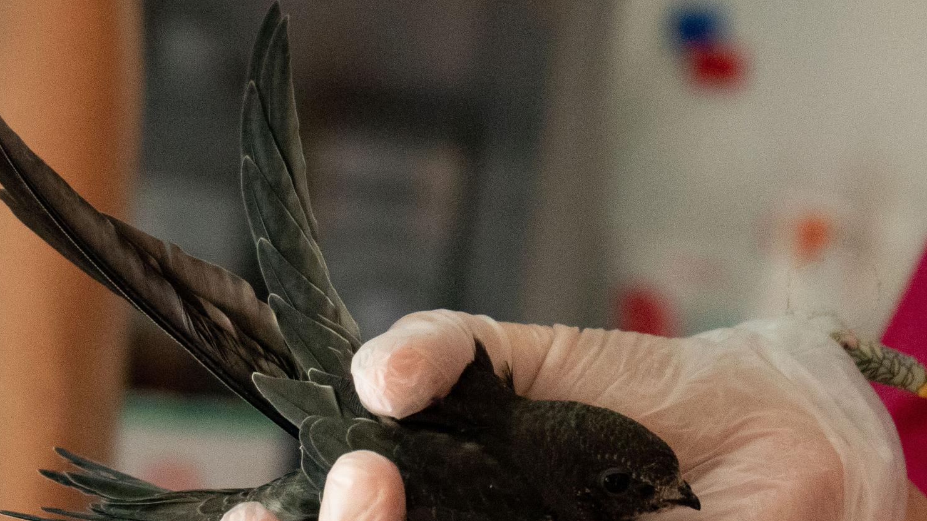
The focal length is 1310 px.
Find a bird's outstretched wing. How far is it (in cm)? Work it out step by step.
Pixel: (293, 257)
Edges: (266, 14), (319, 483)
Size in the image = sqrt((319 - 266)^2 + (483 - 14)^2) = 472 px
Real size: about 10.7 cm
Distance from the camera = focal length * real size / size in the image = 1310 * 10.7 / 472 = 29.7 cm
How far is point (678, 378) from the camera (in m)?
0.338
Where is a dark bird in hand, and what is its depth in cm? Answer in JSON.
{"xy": [307, 389], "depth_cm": 28.7}
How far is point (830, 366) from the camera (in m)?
0.345
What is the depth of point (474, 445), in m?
0.282
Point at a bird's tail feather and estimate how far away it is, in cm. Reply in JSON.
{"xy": [141, 513], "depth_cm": 29.8}
